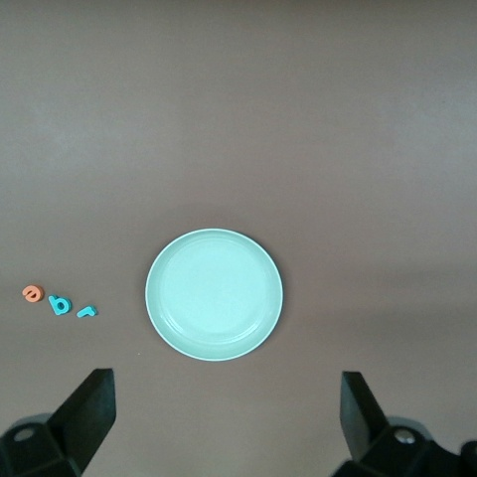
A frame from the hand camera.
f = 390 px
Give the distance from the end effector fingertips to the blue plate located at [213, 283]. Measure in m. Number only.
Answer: 0.412
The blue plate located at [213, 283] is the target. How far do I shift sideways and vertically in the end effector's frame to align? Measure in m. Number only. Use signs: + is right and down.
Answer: [-0.050, 0.052]
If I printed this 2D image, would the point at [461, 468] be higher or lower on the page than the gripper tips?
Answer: lower
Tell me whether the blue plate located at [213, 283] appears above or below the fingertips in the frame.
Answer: above
